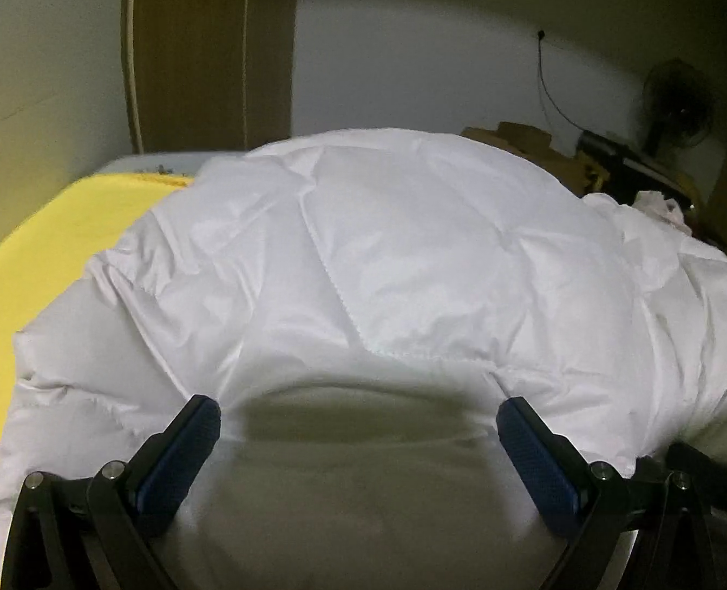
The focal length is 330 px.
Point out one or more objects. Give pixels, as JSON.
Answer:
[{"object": "yellow sheet", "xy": [41, 243]}]

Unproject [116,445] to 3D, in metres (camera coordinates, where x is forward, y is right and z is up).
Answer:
(0.113, -0.116, -0.070)

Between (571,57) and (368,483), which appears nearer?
(368,483)

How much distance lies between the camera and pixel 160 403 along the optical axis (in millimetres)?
140

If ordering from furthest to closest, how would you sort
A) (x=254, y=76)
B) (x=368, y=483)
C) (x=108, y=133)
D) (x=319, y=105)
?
1. (x=319, y=105)
2. (x=254, y=76)
3. (x=108, y=133)
4. (x=368, y=483)

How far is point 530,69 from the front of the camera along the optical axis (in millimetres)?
1304

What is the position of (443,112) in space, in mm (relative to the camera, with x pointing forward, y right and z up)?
(1584, 432, 991)

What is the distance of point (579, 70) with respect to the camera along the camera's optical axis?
1.215m

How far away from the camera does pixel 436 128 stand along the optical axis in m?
1.656

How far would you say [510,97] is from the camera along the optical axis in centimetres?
144.2

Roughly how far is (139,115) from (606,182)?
68.69 inches

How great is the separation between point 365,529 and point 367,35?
6.202 feet

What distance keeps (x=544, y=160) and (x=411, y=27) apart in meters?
0.957

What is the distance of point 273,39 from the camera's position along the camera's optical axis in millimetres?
1116

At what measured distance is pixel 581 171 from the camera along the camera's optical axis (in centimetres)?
126.5

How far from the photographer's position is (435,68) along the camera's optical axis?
1420 mm

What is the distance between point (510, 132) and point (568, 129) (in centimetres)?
57.1

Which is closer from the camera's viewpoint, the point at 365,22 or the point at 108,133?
the point at 108,133
